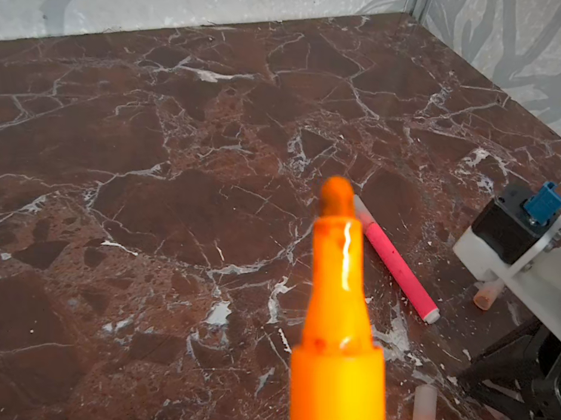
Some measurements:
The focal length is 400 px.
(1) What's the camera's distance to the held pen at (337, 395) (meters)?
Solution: 0.058 m.
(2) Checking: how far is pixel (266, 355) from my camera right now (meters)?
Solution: 0.278 m.
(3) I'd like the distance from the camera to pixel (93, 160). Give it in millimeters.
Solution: 381 mm.
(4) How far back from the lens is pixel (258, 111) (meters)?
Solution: 0.469 m.
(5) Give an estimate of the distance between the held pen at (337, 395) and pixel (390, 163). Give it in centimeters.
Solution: 41.3 cm.
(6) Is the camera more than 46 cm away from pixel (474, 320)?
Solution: No.
